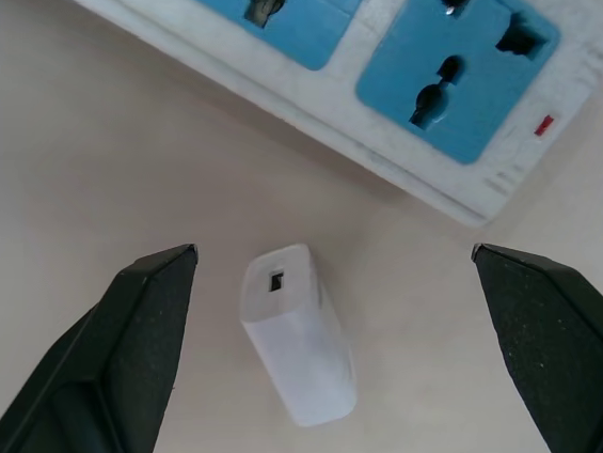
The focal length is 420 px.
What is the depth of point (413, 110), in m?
0.10
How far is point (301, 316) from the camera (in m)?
0.11
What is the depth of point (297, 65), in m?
0.09
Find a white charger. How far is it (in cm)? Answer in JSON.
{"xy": [298, 336], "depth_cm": 11.6}
